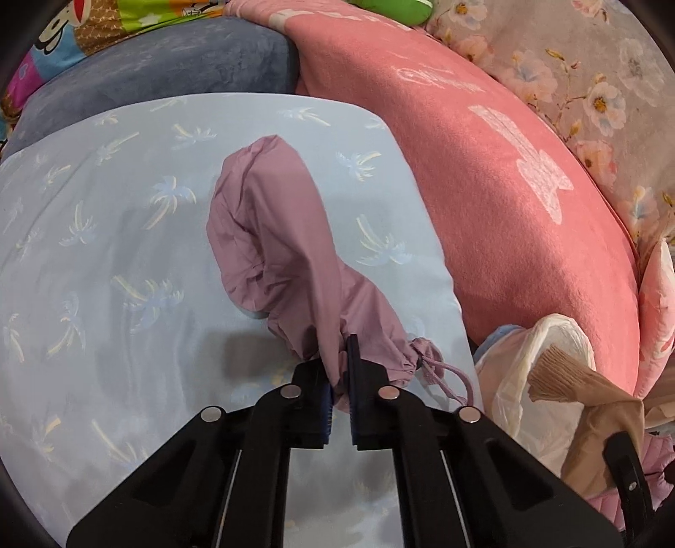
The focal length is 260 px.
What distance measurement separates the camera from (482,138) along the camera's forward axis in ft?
0.854

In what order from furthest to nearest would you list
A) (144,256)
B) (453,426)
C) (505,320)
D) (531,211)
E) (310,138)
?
(505,320) > (531,211) > (310,138) > (144,256) > (453,426)

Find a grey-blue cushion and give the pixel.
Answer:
[169,59]

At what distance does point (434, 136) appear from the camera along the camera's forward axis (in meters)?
0.286

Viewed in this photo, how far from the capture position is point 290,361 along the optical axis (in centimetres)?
14.4

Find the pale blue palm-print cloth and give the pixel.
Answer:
(106, 253)

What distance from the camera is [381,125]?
27.4 cm

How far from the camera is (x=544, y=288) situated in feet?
0.847

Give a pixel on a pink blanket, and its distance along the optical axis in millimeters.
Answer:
(506, 169), 252 millimeters

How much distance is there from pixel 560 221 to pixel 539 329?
0.177 m

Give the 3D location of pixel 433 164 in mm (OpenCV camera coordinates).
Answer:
(120, -149, 310)

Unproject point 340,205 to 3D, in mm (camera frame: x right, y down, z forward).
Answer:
(-2, -55, 200)

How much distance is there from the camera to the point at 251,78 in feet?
1.351

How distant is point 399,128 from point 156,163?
0.307m

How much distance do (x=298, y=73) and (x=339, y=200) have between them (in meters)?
0.502

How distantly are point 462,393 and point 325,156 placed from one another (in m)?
0.229

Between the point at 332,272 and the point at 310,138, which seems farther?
the point at 310,138

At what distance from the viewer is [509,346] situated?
0.225 meters

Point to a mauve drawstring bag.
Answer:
(274,236)

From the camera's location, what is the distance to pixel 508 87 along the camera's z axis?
57.8cm

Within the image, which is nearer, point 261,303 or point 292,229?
point 292,229
